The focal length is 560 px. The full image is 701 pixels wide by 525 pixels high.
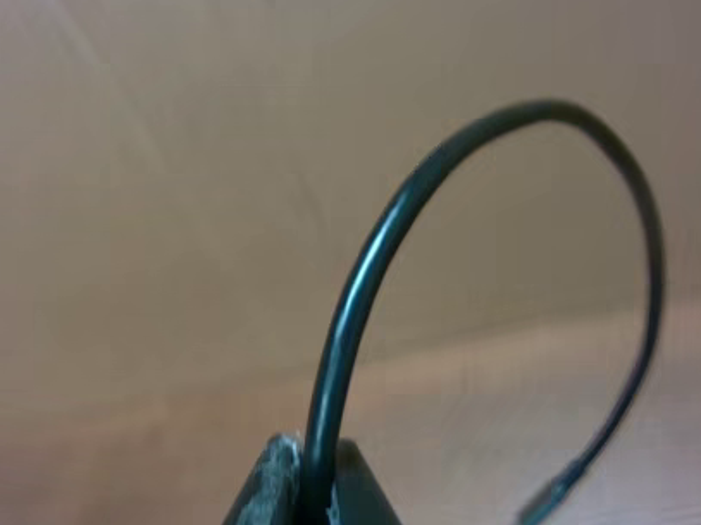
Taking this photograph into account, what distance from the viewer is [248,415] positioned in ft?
2.727

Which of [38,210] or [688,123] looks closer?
[688,123]

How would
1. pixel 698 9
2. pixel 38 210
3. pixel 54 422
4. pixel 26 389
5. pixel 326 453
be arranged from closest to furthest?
pixel 326 453
pixel 698 9
pixel 38 210
pixel 26 389
pixel 54 422

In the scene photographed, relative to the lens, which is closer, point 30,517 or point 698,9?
point 698,9

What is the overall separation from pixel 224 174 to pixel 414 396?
1.254ft

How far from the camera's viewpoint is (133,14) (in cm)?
49.7

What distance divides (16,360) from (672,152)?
3.081 feet

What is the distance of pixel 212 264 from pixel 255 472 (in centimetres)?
64.5

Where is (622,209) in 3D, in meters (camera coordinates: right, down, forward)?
(0.299, -0.059, 0.625)

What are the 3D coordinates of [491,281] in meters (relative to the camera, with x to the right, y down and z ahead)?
(0.175, 0.023, 0.704)

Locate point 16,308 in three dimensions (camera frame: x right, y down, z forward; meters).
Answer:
(-0.479, 0.067, 0.776)

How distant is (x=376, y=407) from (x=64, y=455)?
1.809ft

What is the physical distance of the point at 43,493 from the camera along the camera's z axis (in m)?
0.871

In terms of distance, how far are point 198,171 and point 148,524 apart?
50.1 centimetres

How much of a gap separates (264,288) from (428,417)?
0.882ft

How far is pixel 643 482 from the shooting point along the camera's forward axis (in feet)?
1.909

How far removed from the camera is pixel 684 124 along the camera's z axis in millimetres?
555

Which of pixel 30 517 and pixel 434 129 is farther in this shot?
pixel 30 517

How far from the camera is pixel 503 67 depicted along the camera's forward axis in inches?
20.51

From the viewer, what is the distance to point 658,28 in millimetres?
493

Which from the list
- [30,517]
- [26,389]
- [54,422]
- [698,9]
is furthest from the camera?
[54,422]

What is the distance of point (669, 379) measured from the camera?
0.646 metres

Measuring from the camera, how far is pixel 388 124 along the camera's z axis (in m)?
0.565
